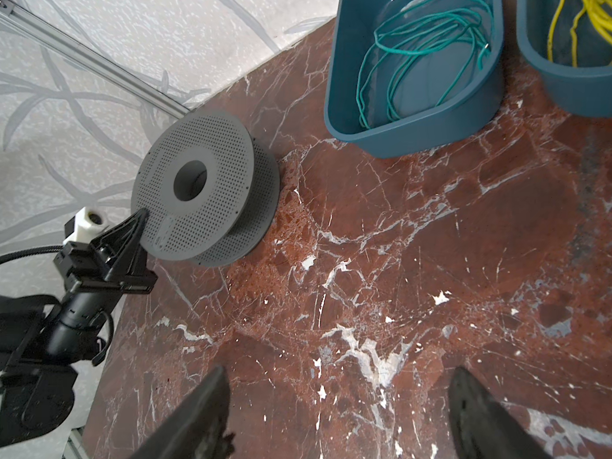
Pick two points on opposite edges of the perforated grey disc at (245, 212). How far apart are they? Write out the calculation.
Physical span ≈ 16.9 cm
Edges: (219, 265), (274, 157)
Span in pixels = √((274 − 219)² + (265 − 157)²) = 121 px
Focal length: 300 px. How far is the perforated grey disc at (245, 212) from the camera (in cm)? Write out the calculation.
Depth = focal length × physical span / span in pixels = 300 × 16.9 / 121 = 41.9 cm
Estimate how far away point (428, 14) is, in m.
0.35
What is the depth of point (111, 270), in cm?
36.9
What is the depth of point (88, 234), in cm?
42.0
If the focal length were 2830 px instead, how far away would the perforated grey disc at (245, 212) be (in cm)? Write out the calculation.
Depth = focal length × physical span / span in pixels = 2830 × 16.9 / 121 = 395.3 cm
